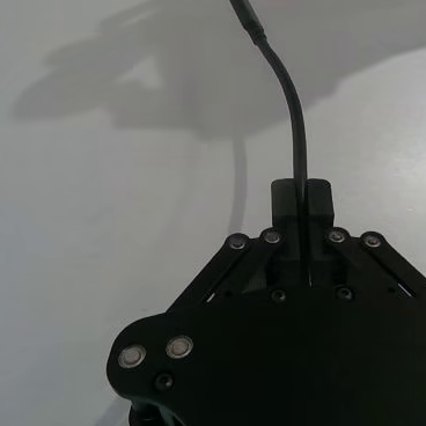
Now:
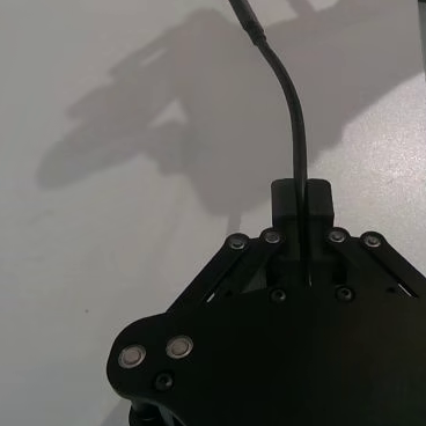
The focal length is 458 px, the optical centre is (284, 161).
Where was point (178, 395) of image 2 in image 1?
on the gripper
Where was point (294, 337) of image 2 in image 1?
on the gripper
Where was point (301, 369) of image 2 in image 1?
on the gripper
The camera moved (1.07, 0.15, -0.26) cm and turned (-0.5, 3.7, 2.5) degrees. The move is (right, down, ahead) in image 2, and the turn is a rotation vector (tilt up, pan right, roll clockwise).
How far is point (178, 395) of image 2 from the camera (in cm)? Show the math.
In image 1: it moves with the camera, so can't triangulate
Estimated depth ≈ 9.4 cm
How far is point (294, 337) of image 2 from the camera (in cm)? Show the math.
In image 1: it moves with the camera, so can't triangulate
Estimated depth ≈ 10.7 cm
